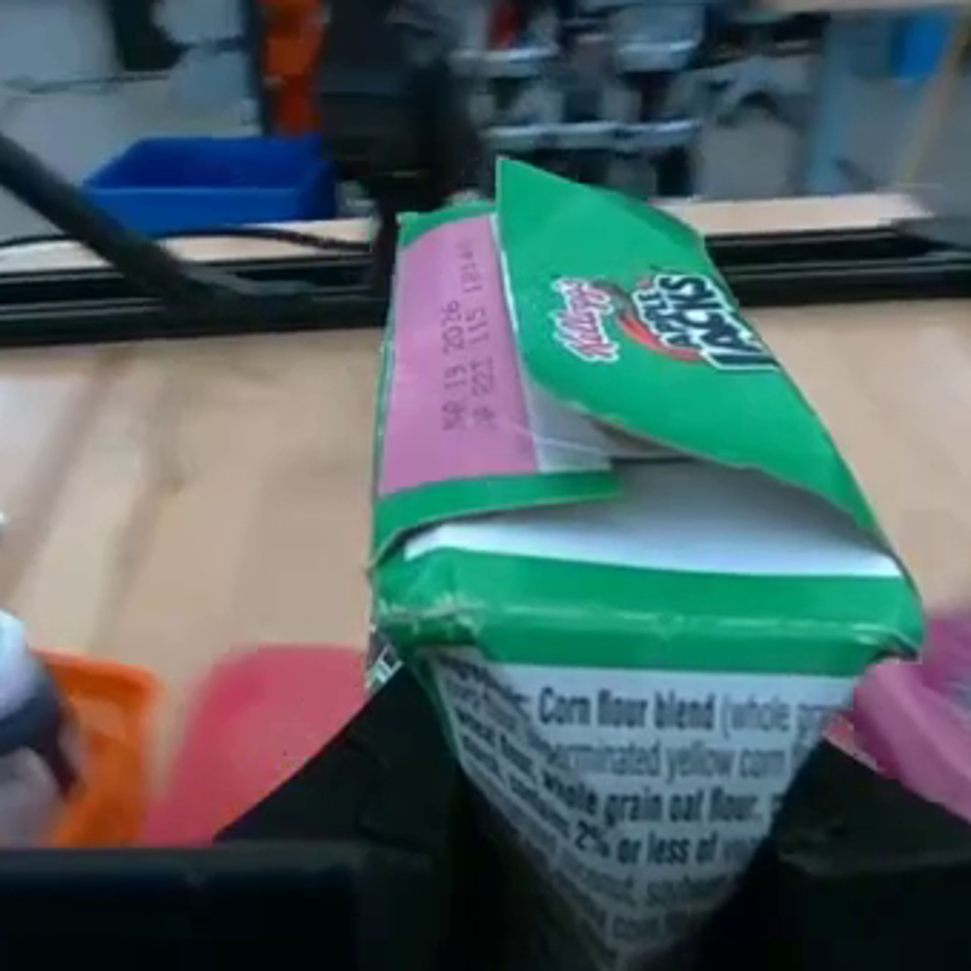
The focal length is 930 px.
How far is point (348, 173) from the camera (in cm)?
53.3
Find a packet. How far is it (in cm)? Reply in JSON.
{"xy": [643, 588], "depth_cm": 6.5}
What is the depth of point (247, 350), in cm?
56.7
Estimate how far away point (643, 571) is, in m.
0.066
